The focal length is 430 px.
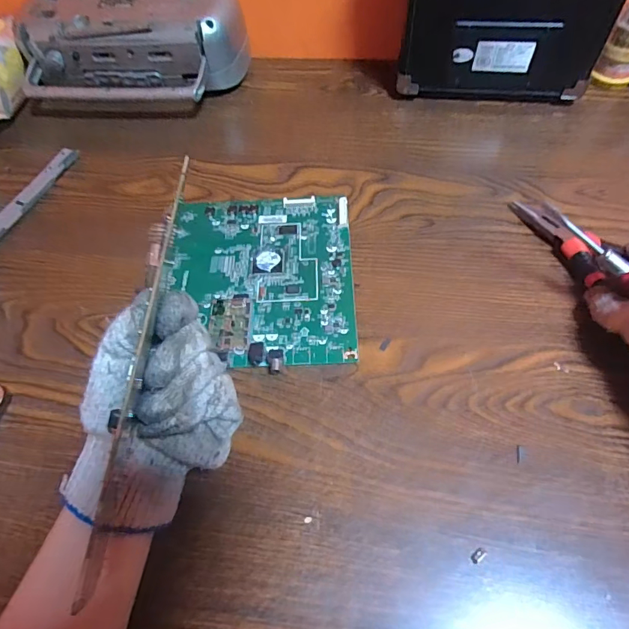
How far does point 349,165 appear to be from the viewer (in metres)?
0.471

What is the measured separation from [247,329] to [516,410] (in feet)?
0.716

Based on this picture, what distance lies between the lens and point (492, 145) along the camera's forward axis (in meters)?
0.475

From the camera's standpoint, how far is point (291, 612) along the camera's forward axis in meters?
0.263

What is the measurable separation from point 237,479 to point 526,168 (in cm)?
41.9

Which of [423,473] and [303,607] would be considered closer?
[303,607]

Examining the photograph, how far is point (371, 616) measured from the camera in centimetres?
26.1

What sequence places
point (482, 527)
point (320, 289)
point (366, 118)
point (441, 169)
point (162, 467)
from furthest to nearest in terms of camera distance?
point (366, 118) → point (441, 169) → point (320, 289) → point (482, 527) → point (162, 467)

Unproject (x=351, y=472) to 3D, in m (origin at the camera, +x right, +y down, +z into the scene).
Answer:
(0.026, 0.112, 0.304)

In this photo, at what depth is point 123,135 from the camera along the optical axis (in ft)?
1.691

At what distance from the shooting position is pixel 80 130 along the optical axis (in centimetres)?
52.1

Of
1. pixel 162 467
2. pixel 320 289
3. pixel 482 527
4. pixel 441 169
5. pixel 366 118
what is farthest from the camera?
pixel 366 118

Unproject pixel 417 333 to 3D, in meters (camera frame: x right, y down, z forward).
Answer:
(0.086, 0.016, 0.358)

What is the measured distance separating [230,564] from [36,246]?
34.9 centimetres

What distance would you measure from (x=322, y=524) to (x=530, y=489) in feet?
0.470

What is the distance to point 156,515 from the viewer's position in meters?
0.256

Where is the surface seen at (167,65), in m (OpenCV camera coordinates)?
(-0.168, -0.287, 0.495)

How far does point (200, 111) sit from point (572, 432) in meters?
0.516

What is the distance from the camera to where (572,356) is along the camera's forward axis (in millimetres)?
338

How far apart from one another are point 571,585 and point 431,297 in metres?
0.220

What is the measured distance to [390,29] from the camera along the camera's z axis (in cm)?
56.3

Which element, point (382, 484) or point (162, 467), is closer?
point (162, 467)

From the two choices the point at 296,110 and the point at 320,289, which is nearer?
the point at 320,289
